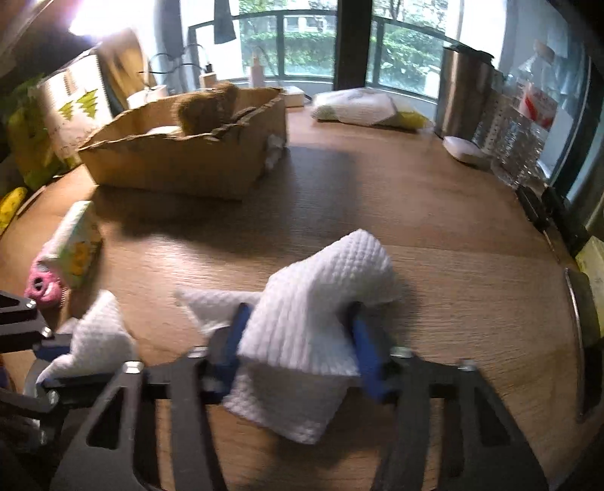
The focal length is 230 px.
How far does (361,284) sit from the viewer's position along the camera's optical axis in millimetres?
112

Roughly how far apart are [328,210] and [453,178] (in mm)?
169

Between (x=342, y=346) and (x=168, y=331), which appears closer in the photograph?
(x=342, y=346)

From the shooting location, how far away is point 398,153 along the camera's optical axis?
248mm

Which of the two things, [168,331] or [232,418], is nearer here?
[232,418]

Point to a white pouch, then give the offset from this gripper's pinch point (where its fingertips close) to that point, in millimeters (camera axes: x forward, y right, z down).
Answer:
(362, 108), offset (156, 93, -237)

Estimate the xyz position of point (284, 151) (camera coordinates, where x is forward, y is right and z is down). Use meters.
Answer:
(0.246, -0.016, -0.107)

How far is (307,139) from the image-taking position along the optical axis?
267mm

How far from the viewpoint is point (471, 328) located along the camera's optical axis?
11.4 cm

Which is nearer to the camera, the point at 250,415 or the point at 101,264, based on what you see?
the point at 250,415

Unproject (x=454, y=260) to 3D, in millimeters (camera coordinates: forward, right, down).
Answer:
(148, 119, 11)

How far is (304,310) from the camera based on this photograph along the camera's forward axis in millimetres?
95

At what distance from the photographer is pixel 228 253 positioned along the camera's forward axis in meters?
0.157

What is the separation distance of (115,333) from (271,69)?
6.742 feet

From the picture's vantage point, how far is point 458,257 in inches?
5.89

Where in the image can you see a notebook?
[72, 110]

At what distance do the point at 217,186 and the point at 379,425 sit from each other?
0.655 feet

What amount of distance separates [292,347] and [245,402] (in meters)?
0.039

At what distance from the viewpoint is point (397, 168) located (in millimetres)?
225
